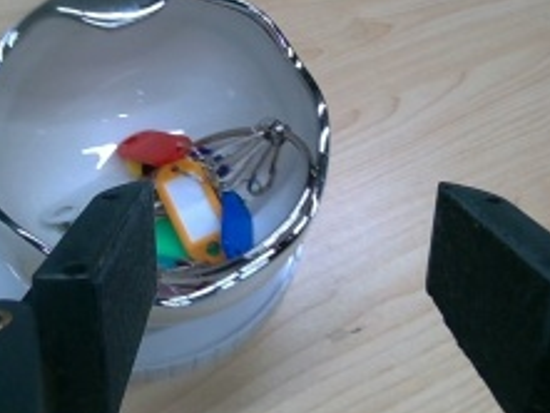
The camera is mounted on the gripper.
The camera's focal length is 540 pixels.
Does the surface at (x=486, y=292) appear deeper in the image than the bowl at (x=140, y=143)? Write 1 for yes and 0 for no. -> 0
